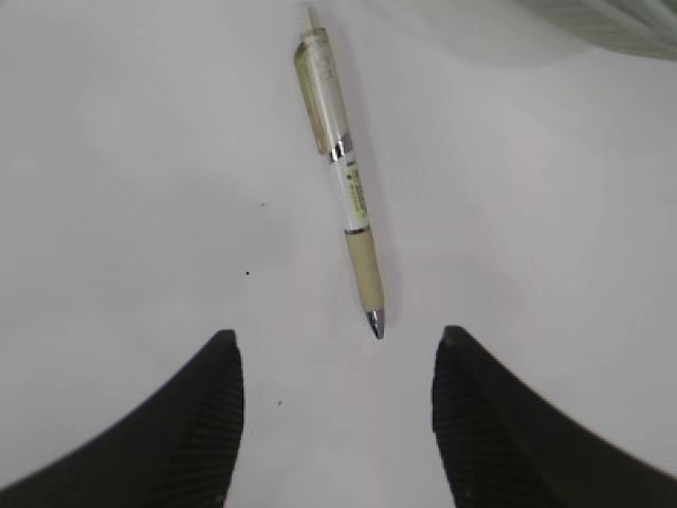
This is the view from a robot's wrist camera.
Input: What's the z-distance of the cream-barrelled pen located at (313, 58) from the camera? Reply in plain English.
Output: About 20.9 cm.
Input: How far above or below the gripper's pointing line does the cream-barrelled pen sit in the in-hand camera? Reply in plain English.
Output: Approximately 5.1 cm up.
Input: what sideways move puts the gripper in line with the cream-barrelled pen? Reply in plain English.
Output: 0.7 cm left or so.
